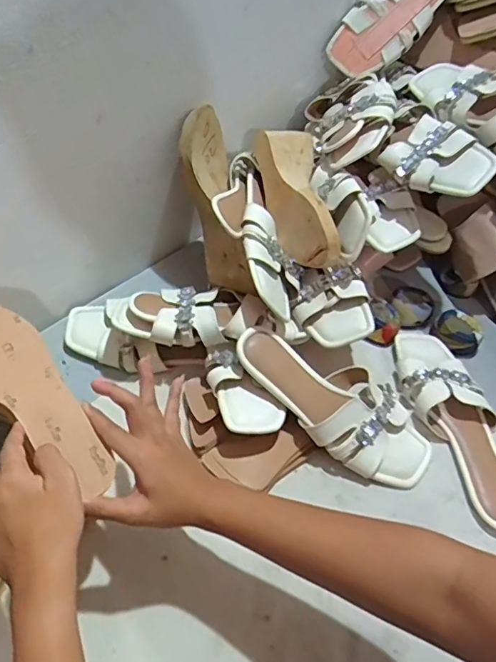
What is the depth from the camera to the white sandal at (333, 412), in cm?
57.5
